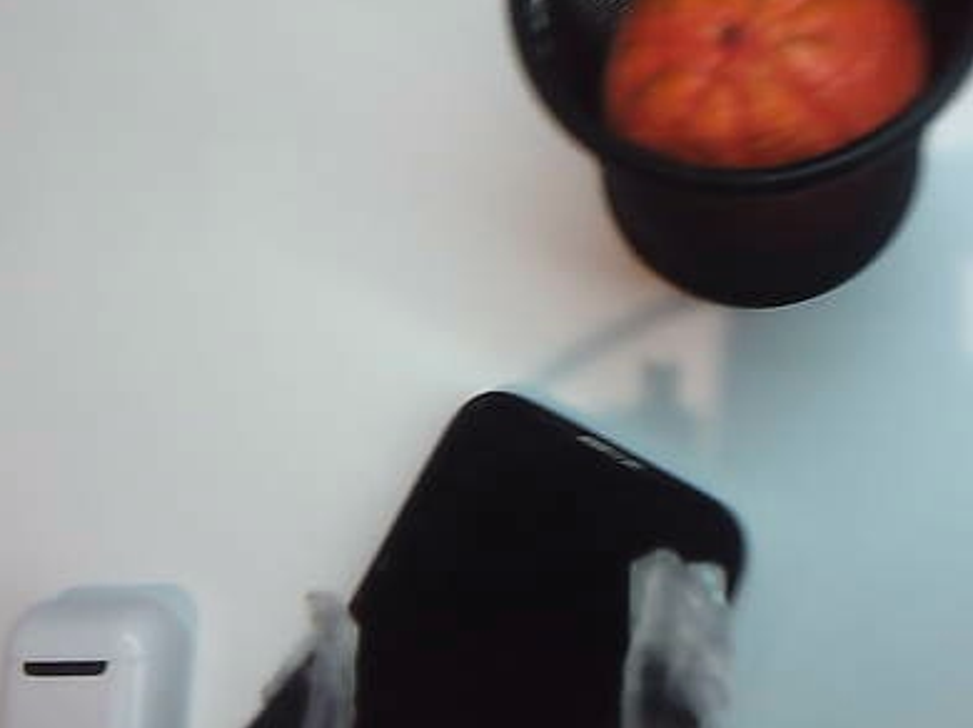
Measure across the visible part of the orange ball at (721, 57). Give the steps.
Actual size: about 6.1 cm
Opposite edges: (604, 87), (914, 9)
Size in the image = sqrt((914 - 604)^2 + (87 - 9)^2) = 320 px
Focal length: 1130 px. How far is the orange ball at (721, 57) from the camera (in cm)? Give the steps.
Distance = focal length * actual size / size in the image = 1130 * 6.1 / 320 = 21.5 cm
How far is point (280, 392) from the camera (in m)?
0.30
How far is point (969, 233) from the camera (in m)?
0.28
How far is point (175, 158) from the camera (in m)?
0.33
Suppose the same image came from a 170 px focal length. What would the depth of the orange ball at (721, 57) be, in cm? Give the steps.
Distance = focal length * actual size / size in the image = 170 * 6.1 / 320 = 3.2 cm
